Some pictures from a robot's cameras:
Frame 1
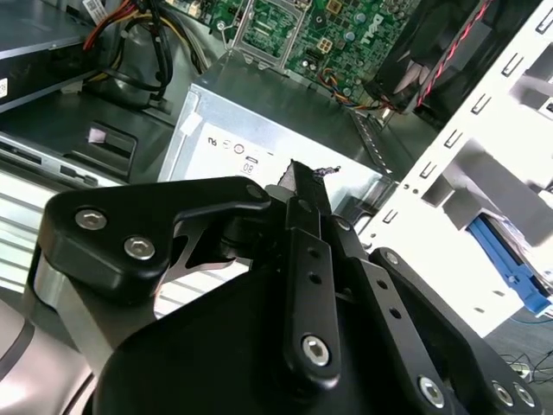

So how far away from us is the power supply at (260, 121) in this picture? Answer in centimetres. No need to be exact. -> Approximately 21cm.
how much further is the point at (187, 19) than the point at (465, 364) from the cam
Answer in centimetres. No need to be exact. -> The point at (187, 19) sits 22cm further back.
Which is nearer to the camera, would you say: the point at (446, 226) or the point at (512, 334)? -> The nearer one is the point at (446, 226).
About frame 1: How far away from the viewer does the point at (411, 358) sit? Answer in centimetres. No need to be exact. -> About 7cm.
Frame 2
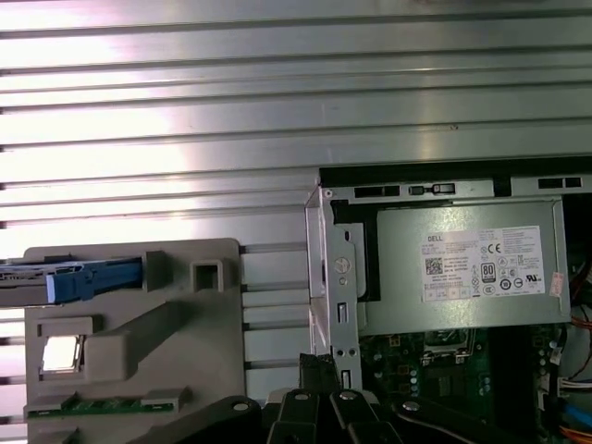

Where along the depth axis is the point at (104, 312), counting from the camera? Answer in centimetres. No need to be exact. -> 37cm, roughly.
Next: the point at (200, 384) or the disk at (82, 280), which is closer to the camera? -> Going with the disk at (82, 280).
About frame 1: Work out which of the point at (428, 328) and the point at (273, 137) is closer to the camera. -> Should be the point at (428, 328).
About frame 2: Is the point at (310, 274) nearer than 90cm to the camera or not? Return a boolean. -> true
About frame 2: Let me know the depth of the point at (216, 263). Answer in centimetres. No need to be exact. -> 33cm from the camera.
